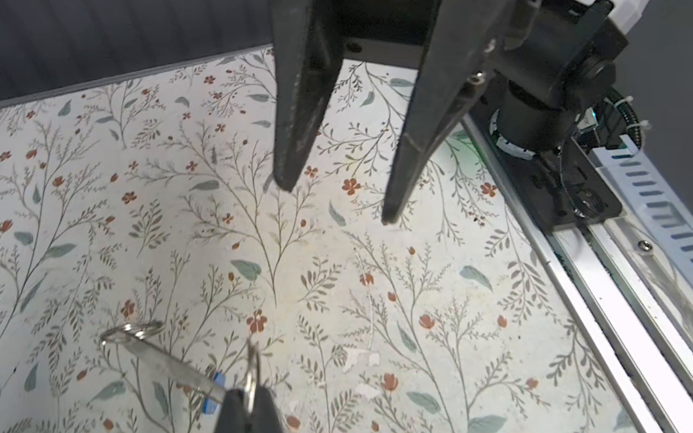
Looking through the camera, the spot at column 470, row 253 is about 0.43m away.
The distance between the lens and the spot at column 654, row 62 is 0.56m.
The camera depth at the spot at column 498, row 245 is 0.44m.
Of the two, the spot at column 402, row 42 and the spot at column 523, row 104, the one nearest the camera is the spot at column 402, row 42.
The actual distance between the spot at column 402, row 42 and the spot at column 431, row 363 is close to 0.26m.
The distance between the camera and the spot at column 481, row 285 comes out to 0.41m.
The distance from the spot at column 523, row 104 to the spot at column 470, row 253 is 0.14m.
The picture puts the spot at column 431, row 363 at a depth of 0.38m.
